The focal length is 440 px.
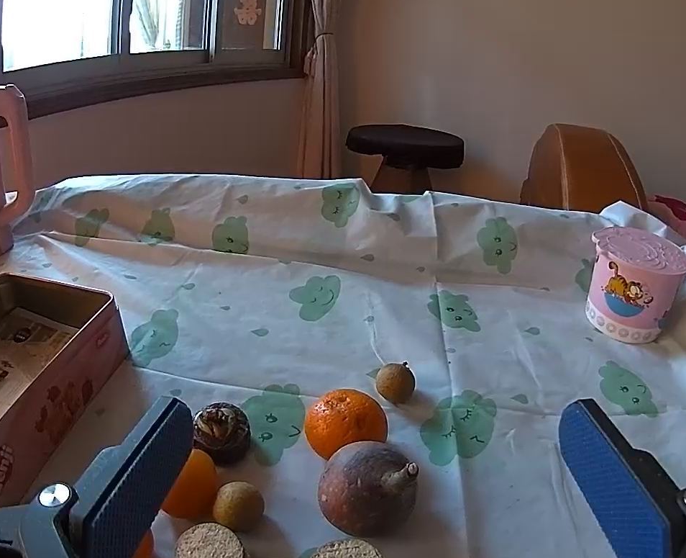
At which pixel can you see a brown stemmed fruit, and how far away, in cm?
[367, 489], 18.1 cm

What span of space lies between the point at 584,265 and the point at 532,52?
7.036ft

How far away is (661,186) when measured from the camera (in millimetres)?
1987

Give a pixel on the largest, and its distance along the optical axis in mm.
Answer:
(345, 423), 226 mm

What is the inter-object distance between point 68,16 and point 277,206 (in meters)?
1.305

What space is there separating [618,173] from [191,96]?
159.8cm

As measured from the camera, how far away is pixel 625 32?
1740 millimetres

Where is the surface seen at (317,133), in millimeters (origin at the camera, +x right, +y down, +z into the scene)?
(-148, -800, 2348)

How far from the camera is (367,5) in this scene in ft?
7.421

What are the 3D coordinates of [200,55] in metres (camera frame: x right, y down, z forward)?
(-0.633, -0.961, 1.677)

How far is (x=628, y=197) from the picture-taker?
3.561 ft

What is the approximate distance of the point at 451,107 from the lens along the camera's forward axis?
7.711 feet

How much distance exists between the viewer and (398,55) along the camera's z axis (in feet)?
7.651

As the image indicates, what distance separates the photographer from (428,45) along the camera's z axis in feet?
7.353

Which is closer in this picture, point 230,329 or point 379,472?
point 379,472

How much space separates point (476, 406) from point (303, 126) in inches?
90.91

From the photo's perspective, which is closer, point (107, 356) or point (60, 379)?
point (60, 379)

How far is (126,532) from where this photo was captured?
0.233 ft

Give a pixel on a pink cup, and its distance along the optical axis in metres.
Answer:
[637, 285], 0.322 metres

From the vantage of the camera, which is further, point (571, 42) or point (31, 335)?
point (571, 42)

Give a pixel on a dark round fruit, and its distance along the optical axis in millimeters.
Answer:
(221, 431), 230 millimeters
